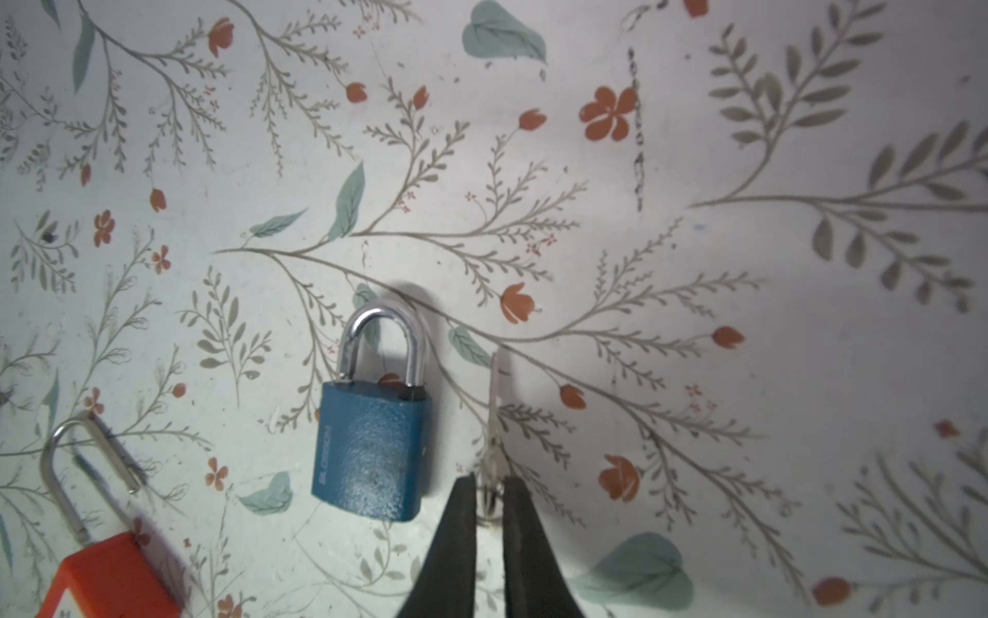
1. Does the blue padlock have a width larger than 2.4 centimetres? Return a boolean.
True
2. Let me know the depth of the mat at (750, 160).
About 9.4 centimetres.
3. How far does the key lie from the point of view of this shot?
It's roughly 11.1 centimetres from the lens.
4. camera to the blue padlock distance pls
The camera is 10.6 centimetres from the blue padlock.
